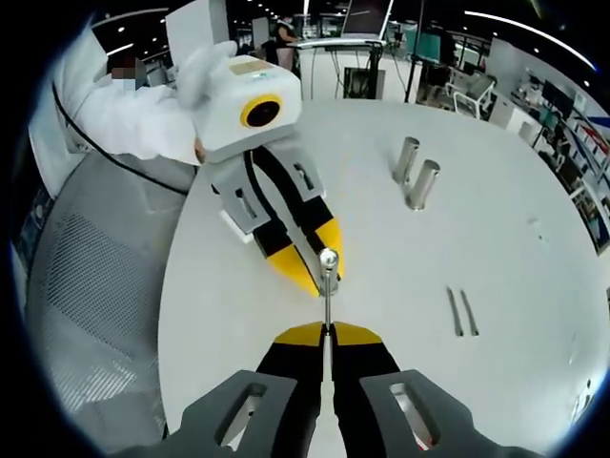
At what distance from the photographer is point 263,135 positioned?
12.9 centimetres

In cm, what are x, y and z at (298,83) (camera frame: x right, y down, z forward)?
(-1.1, -9.1, 9.7)

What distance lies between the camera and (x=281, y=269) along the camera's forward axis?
0.458 feet

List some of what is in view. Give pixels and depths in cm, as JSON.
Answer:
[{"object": "held pin", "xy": [328, 259], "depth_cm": 12.7}]

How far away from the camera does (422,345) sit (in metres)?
0.142

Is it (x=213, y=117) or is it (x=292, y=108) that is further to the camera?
(x=292, y=108)

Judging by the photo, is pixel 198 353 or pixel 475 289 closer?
pixel 198 353

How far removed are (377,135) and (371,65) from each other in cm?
56.1

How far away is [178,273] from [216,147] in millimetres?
156

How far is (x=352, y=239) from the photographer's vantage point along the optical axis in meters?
0.206

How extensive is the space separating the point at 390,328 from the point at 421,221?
131mm

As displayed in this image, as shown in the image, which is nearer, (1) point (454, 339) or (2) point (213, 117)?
(2) point (213, 117)

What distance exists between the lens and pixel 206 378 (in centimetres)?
12.6

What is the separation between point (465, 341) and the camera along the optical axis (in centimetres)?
13.7

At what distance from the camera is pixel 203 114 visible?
9.1 cm

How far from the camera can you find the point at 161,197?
231 millimetres

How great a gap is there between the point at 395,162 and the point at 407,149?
0.225 ft

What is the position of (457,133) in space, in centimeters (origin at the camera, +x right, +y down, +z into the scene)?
(35.3, -25.3, 37.1)
